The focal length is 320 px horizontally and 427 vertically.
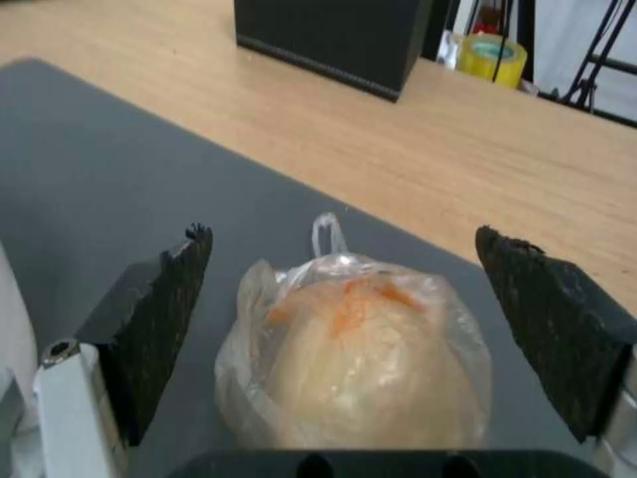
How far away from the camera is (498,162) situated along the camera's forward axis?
0.953ft

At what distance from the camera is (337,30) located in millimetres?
322

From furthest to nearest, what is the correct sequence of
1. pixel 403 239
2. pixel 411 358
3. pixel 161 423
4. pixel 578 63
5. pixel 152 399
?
pixel 578 63 > pixel 403 239 > pixel 161 423 > pixel 411 358 > pixel 152 399

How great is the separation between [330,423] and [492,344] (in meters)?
0.127

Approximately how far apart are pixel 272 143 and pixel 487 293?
0.181 metres

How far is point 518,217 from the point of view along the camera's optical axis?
0.821ft

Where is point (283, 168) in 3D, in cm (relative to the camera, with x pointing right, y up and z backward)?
(-2.8, 4.1, -25.2)

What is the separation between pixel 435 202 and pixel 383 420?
0.176 m

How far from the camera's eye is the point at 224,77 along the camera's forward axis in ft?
1.053

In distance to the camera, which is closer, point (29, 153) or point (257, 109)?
point (29, 153)

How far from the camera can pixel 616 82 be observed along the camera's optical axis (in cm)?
209.1

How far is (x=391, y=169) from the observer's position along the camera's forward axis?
0.874 ft

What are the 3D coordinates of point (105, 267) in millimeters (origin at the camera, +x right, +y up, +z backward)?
(-122, -13, -184)

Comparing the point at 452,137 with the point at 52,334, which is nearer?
the point at 52,334

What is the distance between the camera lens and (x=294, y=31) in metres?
0.340

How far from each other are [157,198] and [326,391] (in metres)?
0.171

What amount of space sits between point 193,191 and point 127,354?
0.161m

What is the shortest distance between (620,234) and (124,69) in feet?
1.465

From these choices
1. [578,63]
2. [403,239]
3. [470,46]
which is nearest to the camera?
[403,239]

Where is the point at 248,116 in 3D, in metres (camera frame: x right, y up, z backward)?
(-0.063, 0.081, -0.288)

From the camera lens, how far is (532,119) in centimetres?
34.5

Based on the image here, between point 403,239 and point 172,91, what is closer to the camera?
point 403,239

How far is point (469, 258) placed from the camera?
220 millimetres
